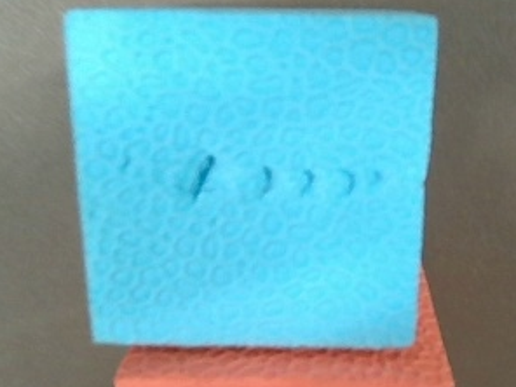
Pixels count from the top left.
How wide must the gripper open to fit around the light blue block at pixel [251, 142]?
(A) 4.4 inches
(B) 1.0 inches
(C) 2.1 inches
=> (C) 2.1 inches
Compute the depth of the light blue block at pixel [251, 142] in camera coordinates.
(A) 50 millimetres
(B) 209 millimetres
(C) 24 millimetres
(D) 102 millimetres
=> (D) 102 millimetres
